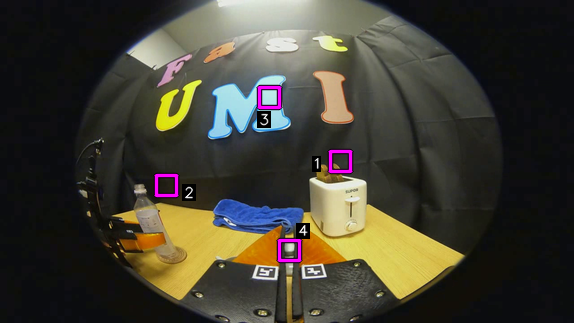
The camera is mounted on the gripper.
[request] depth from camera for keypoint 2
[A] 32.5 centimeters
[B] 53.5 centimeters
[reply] [B] 53.5 centimeters
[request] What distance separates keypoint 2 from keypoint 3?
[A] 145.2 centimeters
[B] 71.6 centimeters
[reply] [B] 71.6 centimeters
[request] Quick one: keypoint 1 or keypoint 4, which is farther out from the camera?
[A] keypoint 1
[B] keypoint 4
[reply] [A] keypoint 1
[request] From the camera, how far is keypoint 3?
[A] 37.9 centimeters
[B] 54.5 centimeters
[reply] [B] 54.5 centimeters
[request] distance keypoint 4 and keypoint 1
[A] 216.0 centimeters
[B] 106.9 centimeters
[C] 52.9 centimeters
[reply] [C] 52.9 centimeters
